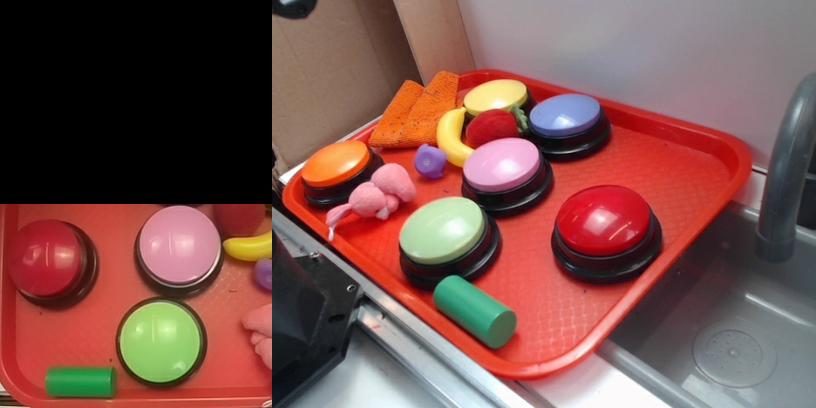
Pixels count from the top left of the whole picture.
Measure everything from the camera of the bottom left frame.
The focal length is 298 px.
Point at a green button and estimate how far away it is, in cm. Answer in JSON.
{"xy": [160, 341], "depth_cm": 25.9}
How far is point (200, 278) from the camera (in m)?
0.270
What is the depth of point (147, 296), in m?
0.293
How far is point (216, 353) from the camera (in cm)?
29.2
